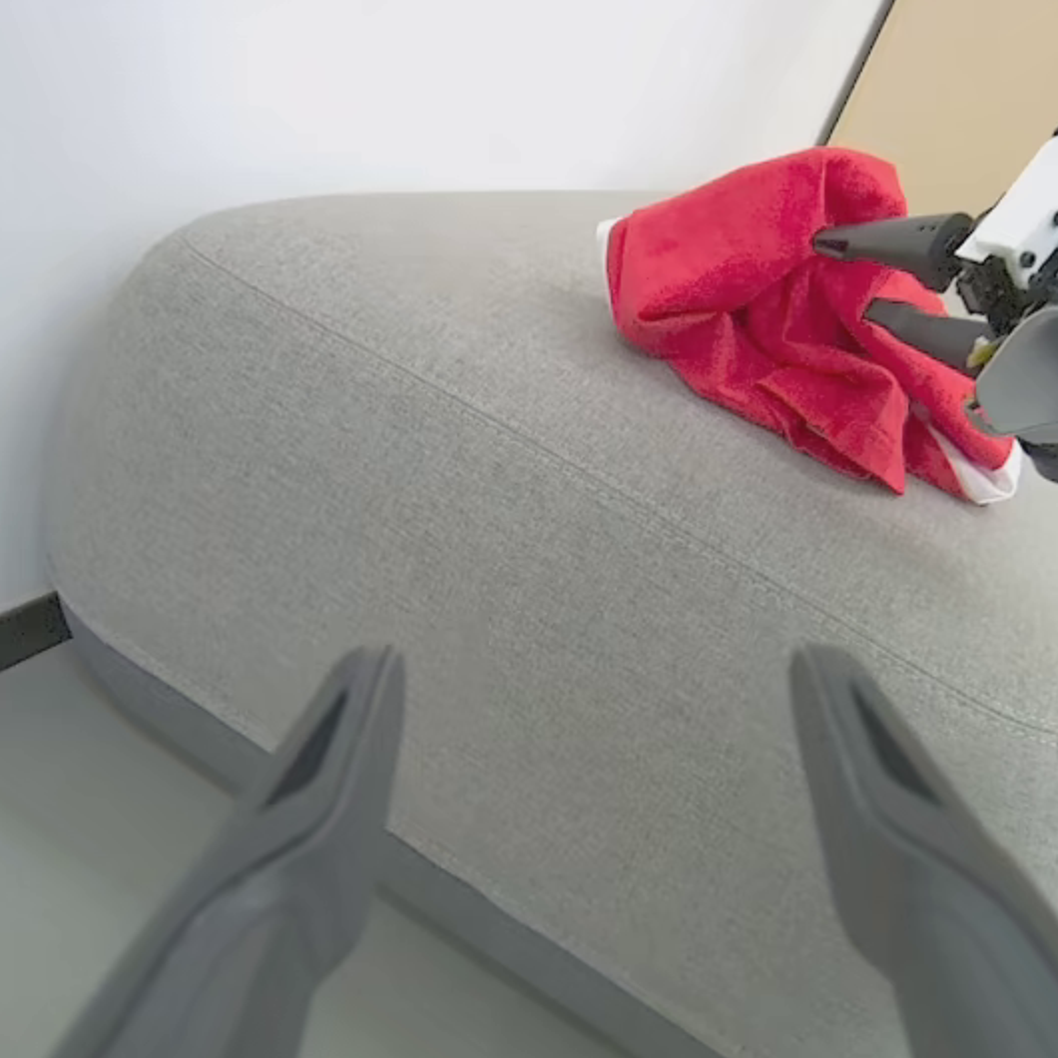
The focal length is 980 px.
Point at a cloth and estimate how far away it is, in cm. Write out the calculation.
Pixel: (737, 308)
Endpoints: (725, 176), (854, 476)
Span in pixels = √((854 − 725)² + (476 − 176)²) = 327 px
Physical span ≈ 14.9 cm
Distance = focal length × physical span ÷ span in pixels = 980 × 14.9 ÷ 327 = 44.7 cm
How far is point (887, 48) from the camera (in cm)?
158.7
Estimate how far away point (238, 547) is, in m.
0.466
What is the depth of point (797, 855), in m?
0.413
